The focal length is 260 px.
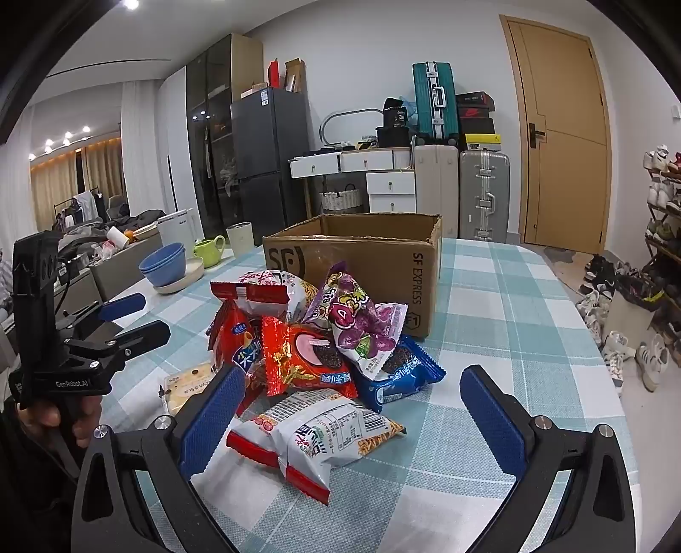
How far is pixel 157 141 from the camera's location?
2810mm

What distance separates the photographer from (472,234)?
6.439ft

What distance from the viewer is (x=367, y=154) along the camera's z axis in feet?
6.488

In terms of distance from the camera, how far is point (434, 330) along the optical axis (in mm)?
325

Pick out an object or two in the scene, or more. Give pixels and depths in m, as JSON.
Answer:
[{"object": "brown cardboard box", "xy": [353, 255], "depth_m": 0.287}]

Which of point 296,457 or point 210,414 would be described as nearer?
point 210,414

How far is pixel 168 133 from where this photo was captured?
275.4cm

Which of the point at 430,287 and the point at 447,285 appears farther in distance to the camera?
the point at 447,285

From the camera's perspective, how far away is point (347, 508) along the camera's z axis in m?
0.140

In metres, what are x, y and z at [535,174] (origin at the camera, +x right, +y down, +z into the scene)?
(2.083, -1.380, 2.220)

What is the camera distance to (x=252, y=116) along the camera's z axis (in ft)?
7.266

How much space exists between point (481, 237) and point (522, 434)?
7.215ft

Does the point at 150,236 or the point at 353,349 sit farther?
the point at 150,236

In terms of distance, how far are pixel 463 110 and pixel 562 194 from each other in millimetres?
1634

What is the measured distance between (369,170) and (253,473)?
2268 mm

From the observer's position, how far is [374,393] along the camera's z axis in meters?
0.211

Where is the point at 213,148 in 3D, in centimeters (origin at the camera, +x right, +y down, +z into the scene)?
(-191.2, -200.5, 279.2)

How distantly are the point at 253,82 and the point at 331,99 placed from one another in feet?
3.556
